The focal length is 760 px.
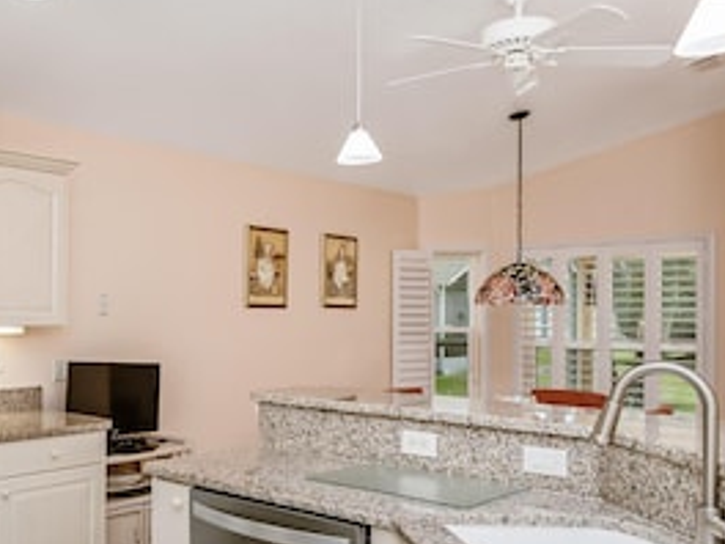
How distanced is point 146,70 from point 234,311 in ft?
6.04

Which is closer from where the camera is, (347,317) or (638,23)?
(638,23)

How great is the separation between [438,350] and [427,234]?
99 cm

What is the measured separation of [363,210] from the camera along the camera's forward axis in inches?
243

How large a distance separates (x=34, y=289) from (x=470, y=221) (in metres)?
4.20

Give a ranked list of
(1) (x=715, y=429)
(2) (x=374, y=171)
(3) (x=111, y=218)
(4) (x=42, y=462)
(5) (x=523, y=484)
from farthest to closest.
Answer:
(2) (x=374, y=171) → (3) (x=111, y=218) → (4) (x=42, y=462) → (5) (x=523, y=484) → (1) (x=715, y=429)

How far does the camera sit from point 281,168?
5.30m

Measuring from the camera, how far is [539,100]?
506 cm

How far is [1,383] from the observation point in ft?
11.2

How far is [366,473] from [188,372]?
239 centimetres

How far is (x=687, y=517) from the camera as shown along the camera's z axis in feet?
6.07

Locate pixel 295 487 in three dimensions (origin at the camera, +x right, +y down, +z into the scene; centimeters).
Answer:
(-19, 60, 211)

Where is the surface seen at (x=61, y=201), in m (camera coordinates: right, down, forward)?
(-1.45, -0.35, 3.45)

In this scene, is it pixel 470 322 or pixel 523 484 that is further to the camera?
pixel 470 322

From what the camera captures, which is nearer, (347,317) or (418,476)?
(418,476)

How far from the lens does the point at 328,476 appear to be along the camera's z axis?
7.47 ft

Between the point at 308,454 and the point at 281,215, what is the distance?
2899 mm

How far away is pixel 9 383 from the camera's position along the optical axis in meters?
3.47

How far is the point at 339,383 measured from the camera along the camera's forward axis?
5848 millimetres

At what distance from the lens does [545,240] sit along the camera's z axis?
21.3 feet

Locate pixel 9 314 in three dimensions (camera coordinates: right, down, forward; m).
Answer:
(-1.61, 0.19, 3.20)

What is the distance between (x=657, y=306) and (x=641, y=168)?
984mm

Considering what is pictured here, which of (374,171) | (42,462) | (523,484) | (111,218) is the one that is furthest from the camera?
(374,171)
